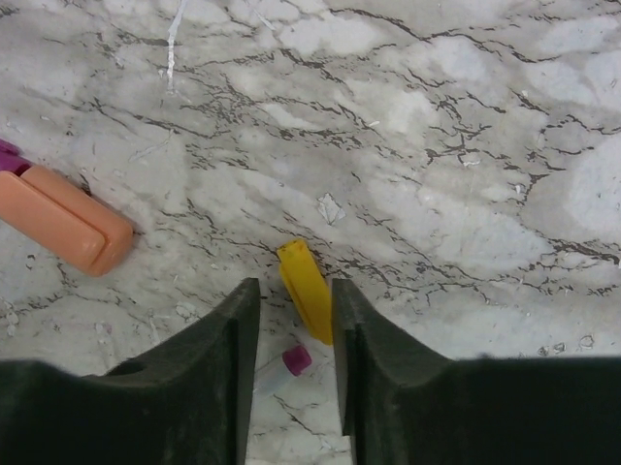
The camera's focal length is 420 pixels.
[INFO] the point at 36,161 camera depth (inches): 6.0
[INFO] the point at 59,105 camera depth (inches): 5.9
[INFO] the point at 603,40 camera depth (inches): 6.0
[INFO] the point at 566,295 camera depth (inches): 6.6
